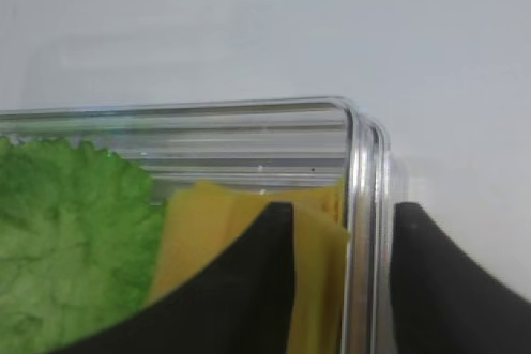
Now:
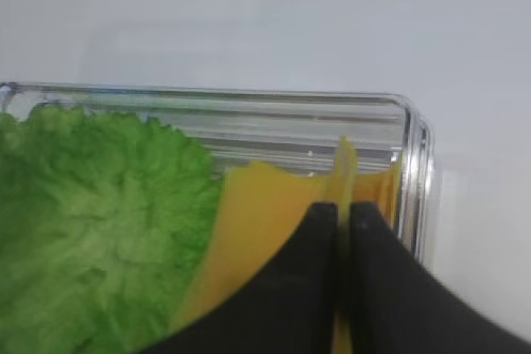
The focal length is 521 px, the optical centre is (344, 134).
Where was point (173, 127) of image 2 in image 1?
[109, 151]
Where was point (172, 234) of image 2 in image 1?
[113, 271]
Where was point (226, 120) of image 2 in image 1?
[173, 138]
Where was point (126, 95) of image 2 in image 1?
[58, 120]
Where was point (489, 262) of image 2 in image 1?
hidden
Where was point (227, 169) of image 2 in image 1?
[172, 192]
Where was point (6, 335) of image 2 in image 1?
out of view
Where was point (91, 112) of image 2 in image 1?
[19, 141]
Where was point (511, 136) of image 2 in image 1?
[480, 132]
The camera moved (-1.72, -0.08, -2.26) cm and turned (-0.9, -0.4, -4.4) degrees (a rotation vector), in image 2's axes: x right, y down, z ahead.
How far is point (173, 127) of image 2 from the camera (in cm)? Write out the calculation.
Match in image 1: (109, 151)
Lens distortion: small
Without the rotation = (109, 151) rotated by (0.9, 0.4, 4.4) degrees = (113, 125)
Parallax in x = 113 - 173 = -60 px
Pixels from centre = 113 - 344 = -231 px
Depth = (focal length × move right - pixels from centre × move ahead) / parallax = (521 × (-1.72) - (-231) × (-2.26)) / (-60) = (-896.12 - 522.06) / (-60) = -1418.18 / (-60) = 23.6 cm
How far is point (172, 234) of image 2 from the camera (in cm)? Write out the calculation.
Match in image 1: (113, 271)
Lens distortion: small
Without the rotation = (113, 271) rotated by (0.9, 0.4, 4.4) degrees = (109, 244)
Parallax in x = 109 - 172 = -63 px
Pixels from centre = 109 - 344 = -235 px
Depth = (focal length × move right - pixels from centre × move ahead) / parallax = (521 × (-1.72) - (-235) × (-2.26)) / (-63) = (-896.12 - 531.1) / (-63) = -1427.22 / (-63) = 22.7 cm
